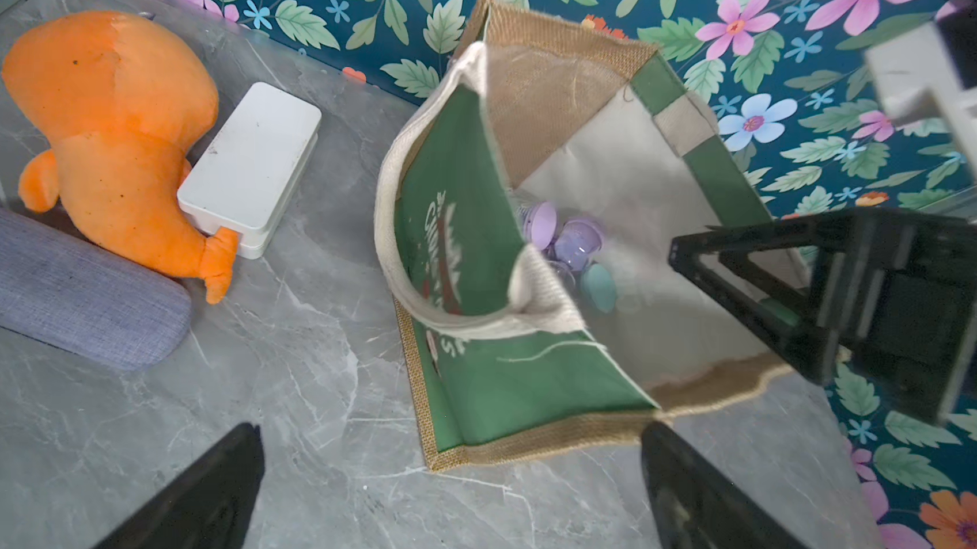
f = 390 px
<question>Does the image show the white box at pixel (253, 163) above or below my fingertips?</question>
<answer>The white box at pixel (253, 163) appears above the fingertips in the image.</answer>
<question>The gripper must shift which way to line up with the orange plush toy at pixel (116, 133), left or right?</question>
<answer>My answer: left.</answer>
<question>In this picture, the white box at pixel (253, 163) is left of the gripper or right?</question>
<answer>Pretty sure it's left.</answer>
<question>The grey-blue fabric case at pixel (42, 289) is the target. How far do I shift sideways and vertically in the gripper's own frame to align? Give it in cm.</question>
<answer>Move the gripper 26.4 centimeters left and 5.7 centimeters down.</answer>
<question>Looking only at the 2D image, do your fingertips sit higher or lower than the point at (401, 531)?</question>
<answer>The fingertips are higher in the 2D image.</answer>
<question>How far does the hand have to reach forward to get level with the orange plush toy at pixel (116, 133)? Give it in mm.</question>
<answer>212 millimeters.</answer>
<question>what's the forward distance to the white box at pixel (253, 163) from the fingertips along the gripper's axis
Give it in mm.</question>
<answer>That'd be 250 millimeters.</answer>
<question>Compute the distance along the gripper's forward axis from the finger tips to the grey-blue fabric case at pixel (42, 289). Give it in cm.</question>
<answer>13.8 centimeters more.</answer>
